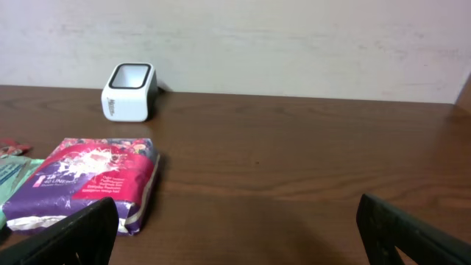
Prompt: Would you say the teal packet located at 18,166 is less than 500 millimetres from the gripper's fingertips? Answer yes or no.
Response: Yes

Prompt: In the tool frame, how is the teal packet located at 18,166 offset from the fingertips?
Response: Left by 279 millimetres / down by 98 millimetres / forward by 186 millimetres

